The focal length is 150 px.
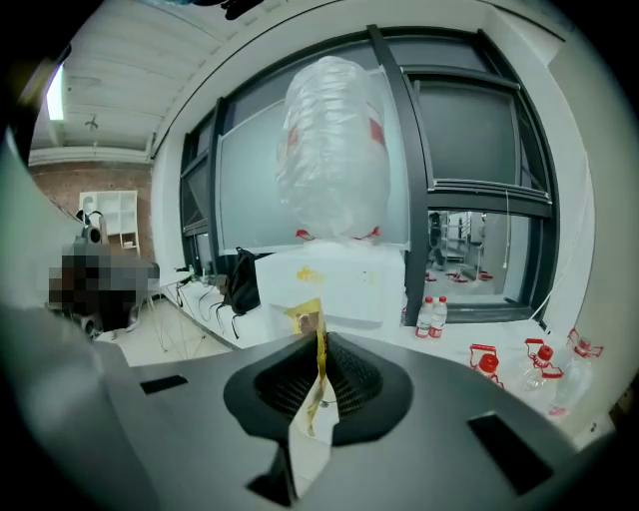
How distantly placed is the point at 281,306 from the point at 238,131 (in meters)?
1.747

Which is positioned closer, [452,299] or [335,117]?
[335,117]

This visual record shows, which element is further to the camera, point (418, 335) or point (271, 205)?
point (271, 205)

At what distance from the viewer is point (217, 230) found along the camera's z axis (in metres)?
1.352

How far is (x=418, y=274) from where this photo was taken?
702 millimetres

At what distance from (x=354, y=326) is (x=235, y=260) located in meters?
1.502

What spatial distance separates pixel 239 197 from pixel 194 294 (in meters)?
1.092

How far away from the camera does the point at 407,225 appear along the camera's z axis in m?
0.739

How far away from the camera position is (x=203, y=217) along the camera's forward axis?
1.458 metres

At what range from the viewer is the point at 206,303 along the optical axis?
109.1cm

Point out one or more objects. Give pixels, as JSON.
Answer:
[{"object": "packet", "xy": [310, 323]}]

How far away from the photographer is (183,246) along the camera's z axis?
1.652m

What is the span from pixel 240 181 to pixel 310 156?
1.259 metres

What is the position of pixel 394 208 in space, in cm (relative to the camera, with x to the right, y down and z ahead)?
(39.7, -26.5, 75.8)

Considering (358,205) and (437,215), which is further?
(437,215)

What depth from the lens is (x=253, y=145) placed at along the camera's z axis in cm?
107.4

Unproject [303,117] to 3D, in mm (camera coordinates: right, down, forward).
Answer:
(-44, -315, 267)

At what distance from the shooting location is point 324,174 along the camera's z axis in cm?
25.0
